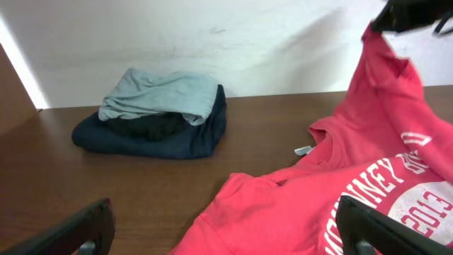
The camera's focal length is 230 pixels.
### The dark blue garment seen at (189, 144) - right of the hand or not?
no

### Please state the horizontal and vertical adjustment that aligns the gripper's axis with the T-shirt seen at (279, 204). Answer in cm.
It's 6.2 centimetres to the right and 12.7 centimetres down in the gripper's frame.

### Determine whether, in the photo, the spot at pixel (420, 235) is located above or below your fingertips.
The spot at pixel (420, 235) appears below the fingertips in the photo.

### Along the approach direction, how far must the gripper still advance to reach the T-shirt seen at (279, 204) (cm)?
About 13.2 centimetres.

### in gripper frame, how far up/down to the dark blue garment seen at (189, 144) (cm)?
You'd move 12.7 centimetres down.

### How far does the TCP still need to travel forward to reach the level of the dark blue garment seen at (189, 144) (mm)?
271 millimetres in the pointing direction.

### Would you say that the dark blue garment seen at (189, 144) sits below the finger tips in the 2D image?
No.

